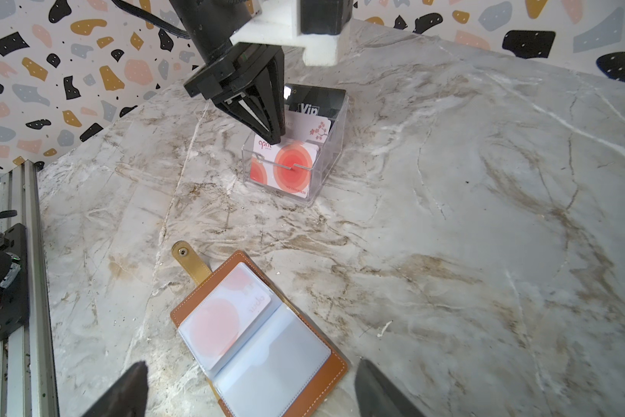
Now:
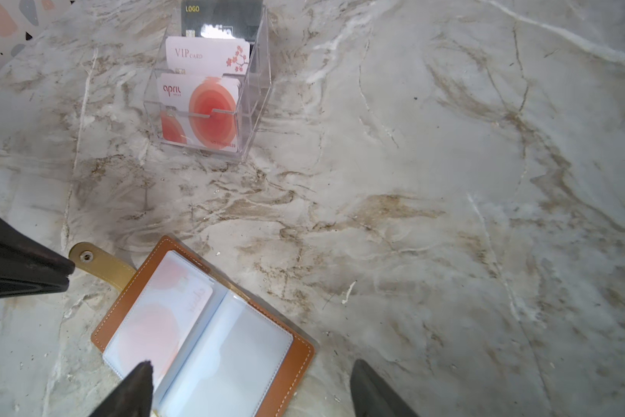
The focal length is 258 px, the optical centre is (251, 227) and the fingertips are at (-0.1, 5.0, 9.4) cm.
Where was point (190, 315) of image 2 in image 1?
[250, 314]
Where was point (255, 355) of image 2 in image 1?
[297, 359]
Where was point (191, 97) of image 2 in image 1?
[278, 152]
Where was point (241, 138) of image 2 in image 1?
[311, 188]
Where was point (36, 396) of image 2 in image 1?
[121, 348]
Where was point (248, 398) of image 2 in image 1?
[286, 391]
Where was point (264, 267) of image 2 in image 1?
[314, 292]
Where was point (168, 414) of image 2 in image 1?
[220, 386]
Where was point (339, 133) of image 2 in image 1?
[394, 198]
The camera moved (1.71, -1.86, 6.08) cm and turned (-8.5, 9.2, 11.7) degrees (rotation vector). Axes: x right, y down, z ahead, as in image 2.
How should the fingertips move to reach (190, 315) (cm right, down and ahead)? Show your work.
Same point in image 1: (250, 314)
Lens distortion: small
Corrected for the turn = (250, 314) rotated by (8.5, -9.2, -11.7) degrees = (223, 276)
Disparity in y = 276 - 315 = -39 px
Pixels from centre = 276 - 227 = 49 px
Depth = (focal length * move down - pixels from centre * move ahead) / disparity = (258 * (-1.86) - 49 * 6.08) / (-39) = (-479.88 - 297.92) / (-39) = -777.8 / (-39) = 19.9 cm
Right of the camera ~ -4.7 cm
Down from the camera ~ 6.4 cm
From the fingertips = (right, down, depth) - fingertips = (-4.7, 6.4, 19.9) - (-0.1, 5.0, 9.4) = (-4.6, 1.4, 10.5) cm
Between the fingers? no
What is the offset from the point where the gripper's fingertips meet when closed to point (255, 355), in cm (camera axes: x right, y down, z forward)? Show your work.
Same point in image 1: (297, 359)
Lens distortion: small
Corrected for the turn = (297, 359) rotated by (8.5, -9.2, -11.7) degrees = (274, 305)
Disparity in y = 305 - 355 = -50 px
Pixels from centre = 305 - 227 = 78 px
Depth = (focal length * move down - pixels from centre * move ahead) / disparity = (258 * (-1.86) - 78 * 6.08) / (-50) = (-479.88 - 474.24) / (-50) = -954.12 / (-50) = 19.1 cm
Right of the camera ~ 0.3 cm
Down from the camera ~ 8.9 cm
From the fingertips = (right, down, depth) - fingertips = (0.3, 8.9, 19.1) - (-0.1, 5.0, 9.4) = (0.4, 3.9, 9.7) cm
Between the fingers? no
